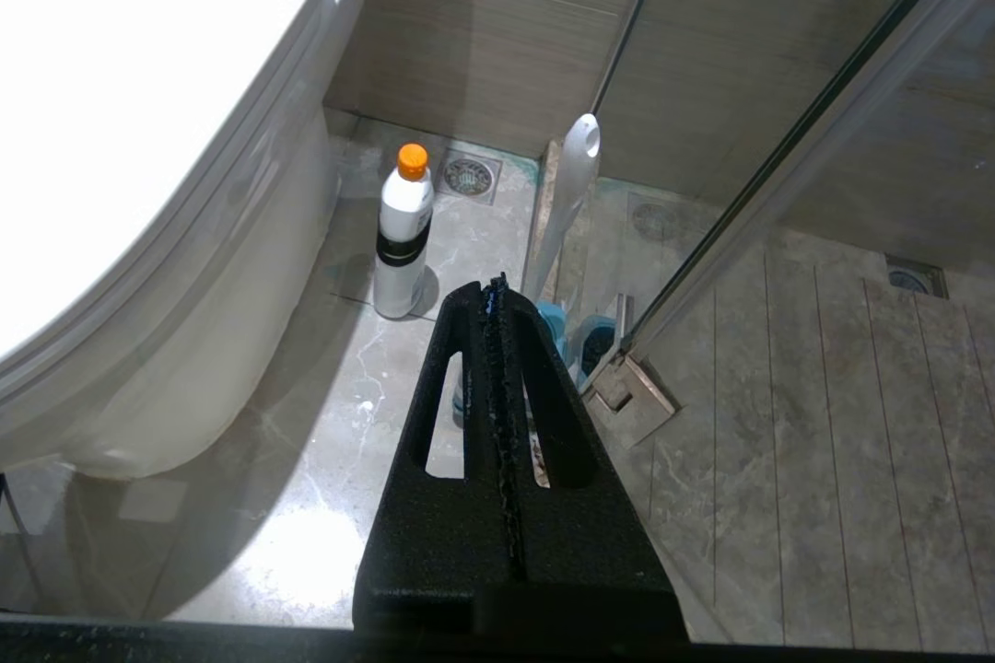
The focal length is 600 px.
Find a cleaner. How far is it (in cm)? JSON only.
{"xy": [407, 191], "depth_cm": 63.5}
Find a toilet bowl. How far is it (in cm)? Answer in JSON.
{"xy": [83, 224], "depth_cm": 33.8}
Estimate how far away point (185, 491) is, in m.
0.677
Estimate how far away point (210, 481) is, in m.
0.685
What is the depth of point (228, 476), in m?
0.690
